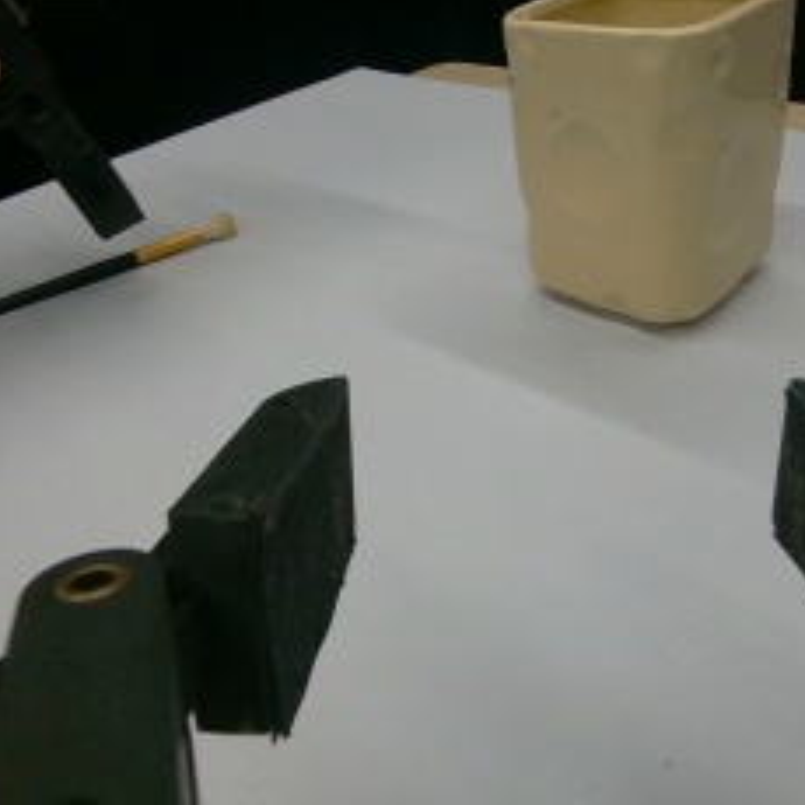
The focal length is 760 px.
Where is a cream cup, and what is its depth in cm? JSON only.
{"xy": [656, 138], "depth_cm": 23.9}
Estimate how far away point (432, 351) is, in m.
0.30
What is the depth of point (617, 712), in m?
0.17
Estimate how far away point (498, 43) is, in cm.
160.3
